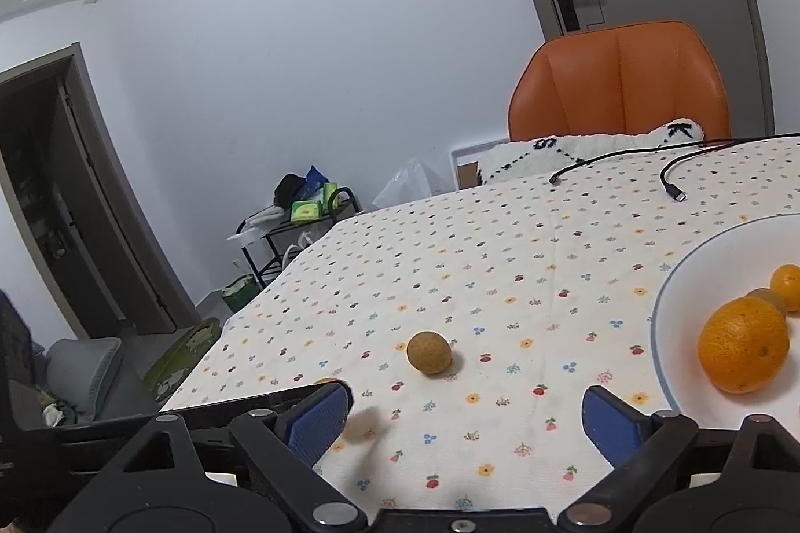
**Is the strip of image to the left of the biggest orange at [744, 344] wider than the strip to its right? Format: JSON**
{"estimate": "yes"}

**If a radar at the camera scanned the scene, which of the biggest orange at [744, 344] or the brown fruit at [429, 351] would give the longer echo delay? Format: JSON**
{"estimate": "the brown fruit"}

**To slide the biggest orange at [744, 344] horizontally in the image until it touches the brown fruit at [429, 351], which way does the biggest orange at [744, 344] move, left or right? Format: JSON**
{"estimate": "left"}

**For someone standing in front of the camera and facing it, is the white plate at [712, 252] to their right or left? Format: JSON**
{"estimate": "left"}

